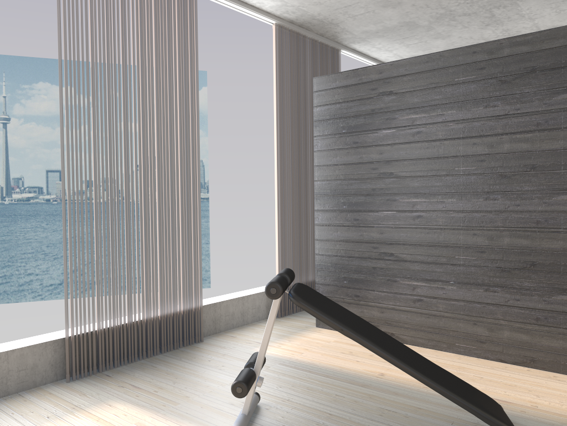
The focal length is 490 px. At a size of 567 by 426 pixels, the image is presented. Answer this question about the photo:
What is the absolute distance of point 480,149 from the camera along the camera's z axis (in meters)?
3.33

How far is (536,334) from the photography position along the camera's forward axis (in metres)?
3.15

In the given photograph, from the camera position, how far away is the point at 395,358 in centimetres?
215

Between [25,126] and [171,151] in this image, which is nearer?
[171,151]

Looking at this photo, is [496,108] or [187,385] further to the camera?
[496,108]

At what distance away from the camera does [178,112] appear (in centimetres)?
371

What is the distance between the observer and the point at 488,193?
130 inches

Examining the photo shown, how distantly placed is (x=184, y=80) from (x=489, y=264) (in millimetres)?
2566

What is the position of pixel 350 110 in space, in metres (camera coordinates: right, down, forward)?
(0.54, -0.83, 3.97)

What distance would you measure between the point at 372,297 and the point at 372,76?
1731mm

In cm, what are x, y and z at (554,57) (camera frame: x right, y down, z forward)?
(167, -96, 303)

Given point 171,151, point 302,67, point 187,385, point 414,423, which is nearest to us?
point 414,423

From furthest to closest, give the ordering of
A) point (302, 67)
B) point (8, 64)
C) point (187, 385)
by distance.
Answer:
point (8, 64) → point (302, 67) → point (187, 385)

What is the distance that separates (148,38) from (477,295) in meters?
2.90

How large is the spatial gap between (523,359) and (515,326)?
21 cm

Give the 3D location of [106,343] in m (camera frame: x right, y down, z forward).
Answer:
(-1.17, 0.86, 3.23)

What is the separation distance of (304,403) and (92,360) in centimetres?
148

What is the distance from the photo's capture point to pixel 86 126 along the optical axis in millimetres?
30600

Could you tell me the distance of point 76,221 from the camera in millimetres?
30512

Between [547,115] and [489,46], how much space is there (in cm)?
61

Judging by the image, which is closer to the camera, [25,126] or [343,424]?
[343,424]

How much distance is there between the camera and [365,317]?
12.9 feet

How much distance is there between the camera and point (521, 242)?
3.19 meters
